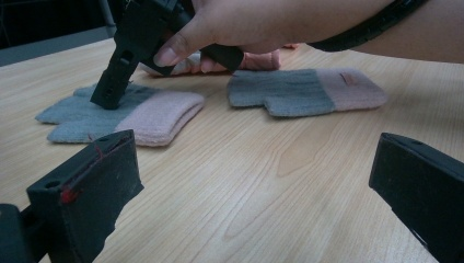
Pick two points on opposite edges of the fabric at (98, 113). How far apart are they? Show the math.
True size ≈ 15.5 cm
Opposite edges: (44, 111), (192, 117)
Size in pixels = √((192 - 44)² + (117 - 111)²) = 148 px
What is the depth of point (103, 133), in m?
0.207
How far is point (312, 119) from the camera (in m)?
0.228
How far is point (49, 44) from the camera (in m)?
1.085
